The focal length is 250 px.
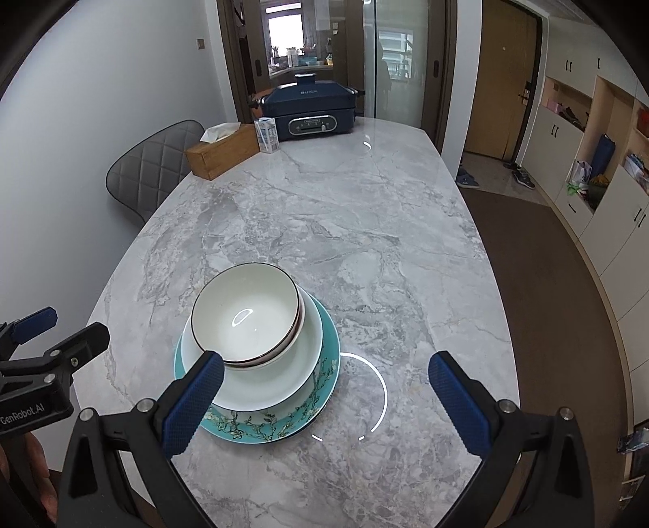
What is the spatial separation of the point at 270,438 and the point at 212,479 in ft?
0.39

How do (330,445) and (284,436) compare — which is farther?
(330,445)

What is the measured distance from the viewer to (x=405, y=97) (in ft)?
4.86

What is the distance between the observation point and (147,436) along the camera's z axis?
50 mm

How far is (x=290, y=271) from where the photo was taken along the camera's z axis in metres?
0.39

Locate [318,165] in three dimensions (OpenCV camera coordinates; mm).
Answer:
(-18, -308, 607)

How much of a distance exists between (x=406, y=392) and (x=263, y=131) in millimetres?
734

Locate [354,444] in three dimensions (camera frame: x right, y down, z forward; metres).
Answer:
(0.033, 0.184, 0.237)

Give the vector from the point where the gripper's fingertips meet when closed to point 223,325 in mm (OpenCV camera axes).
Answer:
(-103, 7, 103)

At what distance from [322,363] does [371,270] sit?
0.573 feet

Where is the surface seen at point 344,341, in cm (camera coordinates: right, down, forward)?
(2.5, 7.8, 31.7)

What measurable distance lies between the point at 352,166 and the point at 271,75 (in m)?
1.50

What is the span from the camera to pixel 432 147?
2.231 ft

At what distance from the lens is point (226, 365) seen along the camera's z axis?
20.1 cm

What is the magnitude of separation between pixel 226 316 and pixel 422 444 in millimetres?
263

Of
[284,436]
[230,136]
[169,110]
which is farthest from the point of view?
[169,110]

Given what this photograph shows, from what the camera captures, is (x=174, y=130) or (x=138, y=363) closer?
(x=138, y=363)

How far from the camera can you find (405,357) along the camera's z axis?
0.30 metres

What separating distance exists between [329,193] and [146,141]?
84.1 cm

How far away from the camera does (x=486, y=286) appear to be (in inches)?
13.86

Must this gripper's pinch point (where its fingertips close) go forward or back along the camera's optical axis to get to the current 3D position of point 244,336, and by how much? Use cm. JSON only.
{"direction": "forward", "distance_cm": 9.4}

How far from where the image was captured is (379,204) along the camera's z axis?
1.598 feet

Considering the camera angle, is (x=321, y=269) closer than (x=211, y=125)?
Yes

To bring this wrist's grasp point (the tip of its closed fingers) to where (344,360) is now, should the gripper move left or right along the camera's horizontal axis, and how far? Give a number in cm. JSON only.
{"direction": "right", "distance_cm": 2.2}

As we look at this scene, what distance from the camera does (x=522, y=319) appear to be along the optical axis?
3.570 ft

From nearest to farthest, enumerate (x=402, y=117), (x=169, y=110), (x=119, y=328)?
(x=119, y=328)
(x=169, y=110)
(x=402, y=117)

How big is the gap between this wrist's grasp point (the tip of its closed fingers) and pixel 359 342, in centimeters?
19.5
